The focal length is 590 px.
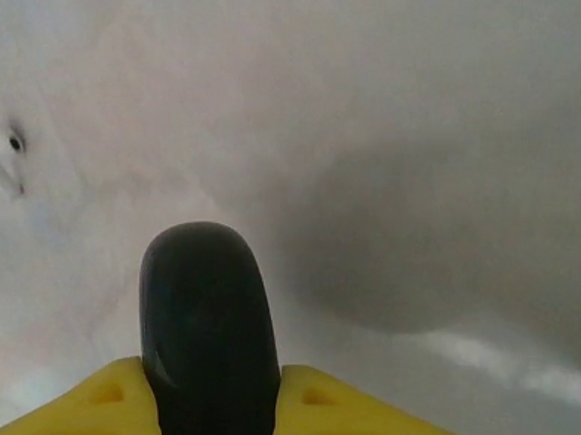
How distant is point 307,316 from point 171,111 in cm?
5.8

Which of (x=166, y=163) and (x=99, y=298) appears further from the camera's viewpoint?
(x=99, y=298)

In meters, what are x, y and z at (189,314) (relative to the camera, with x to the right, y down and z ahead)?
(-0.015, 0.014, 0.085)

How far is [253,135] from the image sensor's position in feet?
0.406

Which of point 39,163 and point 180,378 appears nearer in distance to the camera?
point 180,378

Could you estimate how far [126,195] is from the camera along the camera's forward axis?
166 millimetres

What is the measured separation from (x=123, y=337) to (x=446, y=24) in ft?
0.501

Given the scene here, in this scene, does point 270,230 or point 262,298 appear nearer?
point 262,298

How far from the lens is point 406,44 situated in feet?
0.309

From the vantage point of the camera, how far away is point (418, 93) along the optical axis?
0.315 feet

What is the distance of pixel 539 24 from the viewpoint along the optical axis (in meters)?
0.081

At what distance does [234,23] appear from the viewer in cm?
11.6

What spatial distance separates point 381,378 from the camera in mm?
124

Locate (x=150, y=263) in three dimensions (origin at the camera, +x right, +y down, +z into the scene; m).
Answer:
(-0.023, 0.008, 0.094)

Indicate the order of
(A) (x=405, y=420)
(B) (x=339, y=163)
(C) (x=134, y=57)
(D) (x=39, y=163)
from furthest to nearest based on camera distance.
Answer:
(D) (x=39, y=163) → (C) (x=134, y=57) → (B) (x=339, y=163) → (A) (x=405, y=420)

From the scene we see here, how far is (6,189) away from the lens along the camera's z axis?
0.706ft

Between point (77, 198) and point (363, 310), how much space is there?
0.369ft

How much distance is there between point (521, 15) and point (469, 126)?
0.017 meters

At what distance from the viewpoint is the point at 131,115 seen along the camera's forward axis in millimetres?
152

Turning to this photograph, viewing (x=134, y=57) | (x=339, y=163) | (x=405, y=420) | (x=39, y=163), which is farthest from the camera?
(x=39, y=163)

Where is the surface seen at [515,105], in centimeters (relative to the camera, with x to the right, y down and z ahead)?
(3.2, -1.6, 8.7)

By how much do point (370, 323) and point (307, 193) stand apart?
28mm

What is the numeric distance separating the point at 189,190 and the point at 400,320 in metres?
0.060
